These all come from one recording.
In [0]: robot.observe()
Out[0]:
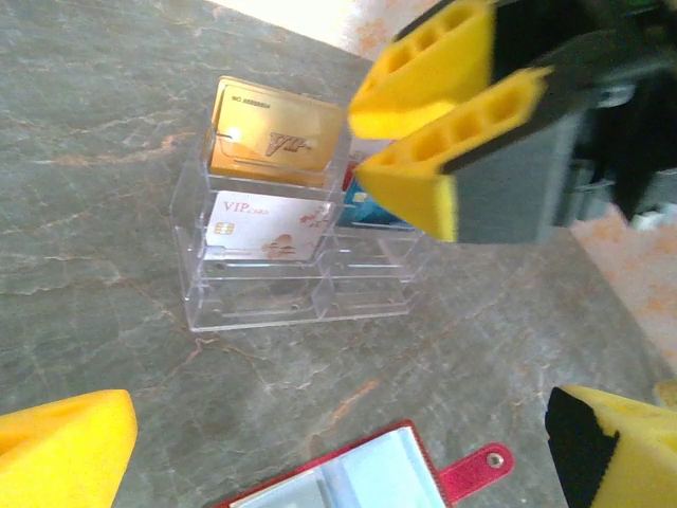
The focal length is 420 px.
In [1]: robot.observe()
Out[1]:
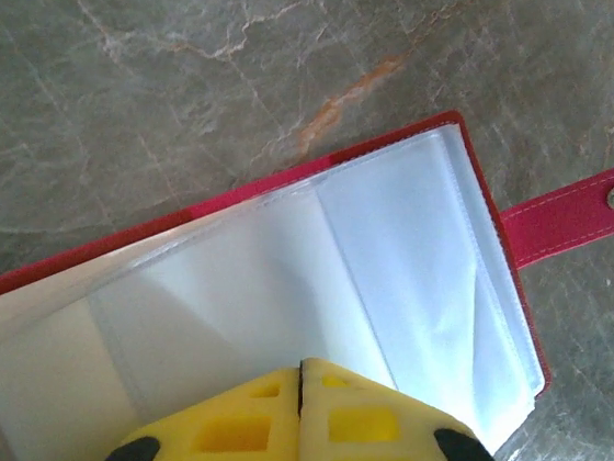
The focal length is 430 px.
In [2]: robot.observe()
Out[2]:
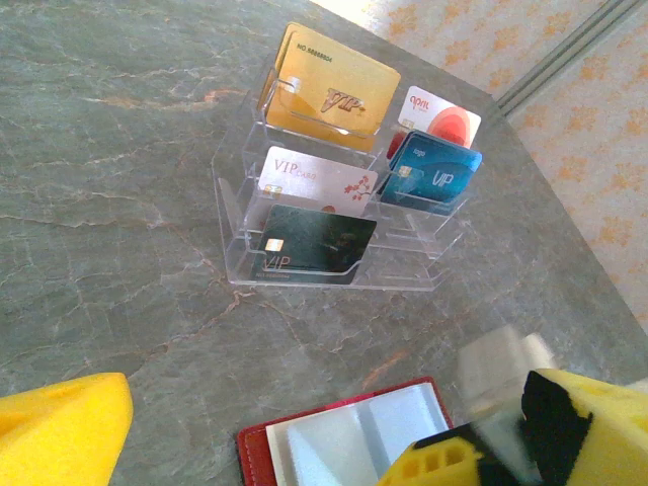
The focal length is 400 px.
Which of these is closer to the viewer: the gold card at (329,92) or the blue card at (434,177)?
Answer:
gold card
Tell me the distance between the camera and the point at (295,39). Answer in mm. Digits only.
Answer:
226
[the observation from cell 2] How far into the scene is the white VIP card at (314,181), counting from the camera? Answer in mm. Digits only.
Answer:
256
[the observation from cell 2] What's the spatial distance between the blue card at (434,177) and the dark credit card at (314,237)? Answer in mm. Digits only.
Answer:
119
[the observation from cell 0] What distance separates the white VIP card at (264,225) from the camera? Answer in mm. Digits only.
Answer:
276
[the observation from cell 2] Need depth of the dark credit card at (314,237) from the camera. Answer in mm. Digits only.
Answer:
265
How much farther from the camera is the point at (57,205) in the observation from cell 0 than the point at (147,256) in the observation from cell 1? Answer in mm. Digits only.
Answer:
184
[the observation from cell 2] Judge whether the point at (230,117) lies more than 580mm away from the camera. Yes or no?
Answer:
No.
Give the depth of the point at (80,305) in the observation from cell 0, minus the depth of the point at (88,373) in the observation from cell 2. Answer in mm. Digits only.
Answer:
59
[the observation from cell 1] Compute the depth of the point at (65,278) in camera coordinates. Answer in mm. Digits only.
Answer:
79
